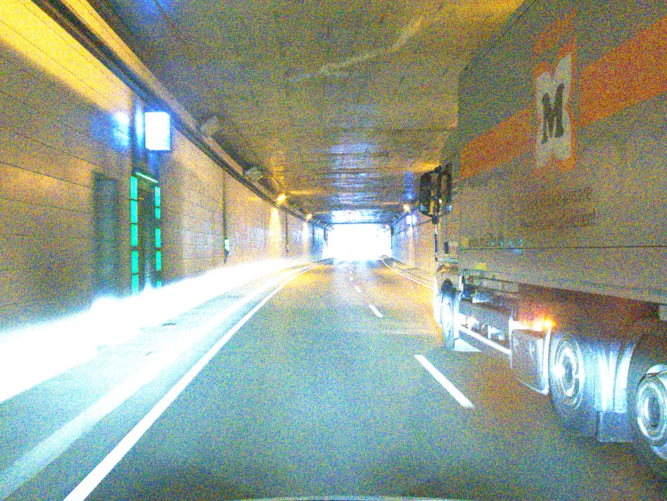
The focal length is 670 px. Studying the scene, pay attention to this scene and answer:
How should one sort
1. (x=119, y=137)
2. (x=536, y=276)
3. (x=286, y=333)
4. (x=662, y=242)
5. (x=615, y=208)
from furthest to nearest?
1. (x=286, y=333)
2. (x=119, y=137)
3. (x=536, y=276)
4. (x=615, y=208)
5. (x=662, y=242)

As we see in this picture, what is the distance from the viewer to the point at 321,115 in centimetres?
1649

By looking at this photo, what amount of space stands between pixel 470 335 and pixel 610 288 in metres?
4.33

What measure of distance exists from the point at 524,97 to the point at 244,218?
19284 mm

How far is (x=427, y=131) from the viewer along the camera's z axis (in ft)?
63.5

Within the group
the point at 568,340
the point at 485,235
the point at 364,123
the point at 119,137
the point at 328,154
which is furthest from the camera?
the point at 328,154

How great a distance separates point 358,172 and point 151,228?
1901 centimetres

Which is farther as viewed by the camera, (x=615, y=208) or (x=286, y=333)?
(x=286, y=333)

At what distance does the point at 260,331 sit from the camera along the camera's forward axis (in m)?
12.4

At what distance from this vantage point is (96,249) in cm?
836

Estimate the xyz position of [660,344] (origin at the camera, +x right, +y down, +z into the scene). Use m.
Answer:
(2.19, 0.60, 4.53)

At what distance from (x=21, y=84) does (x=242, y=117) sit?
10.3 m

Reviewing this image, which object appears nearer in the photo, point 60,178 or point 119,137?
point 60,178

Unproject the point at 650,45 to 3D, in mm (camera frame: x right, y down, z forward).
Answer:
(2084, -1278, 4438)

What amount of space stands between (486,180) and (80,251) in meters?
4.95

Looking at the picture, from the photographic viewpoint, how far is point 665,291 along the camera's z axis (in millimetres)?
4355

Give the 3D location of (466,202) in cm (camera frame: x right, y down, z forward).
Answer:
(182, -62, 922)

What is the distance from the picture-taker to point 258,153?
22.6 metres

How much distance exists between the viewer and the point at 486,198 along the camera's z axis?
8391mm

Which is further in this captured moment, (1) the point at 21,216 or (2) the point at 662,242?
(1) the point at 21,216

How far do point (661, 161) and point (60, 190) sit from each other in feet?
18.9

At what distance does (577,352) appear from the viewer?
576 cm

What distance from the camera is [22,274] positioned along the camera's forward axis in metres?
6.15
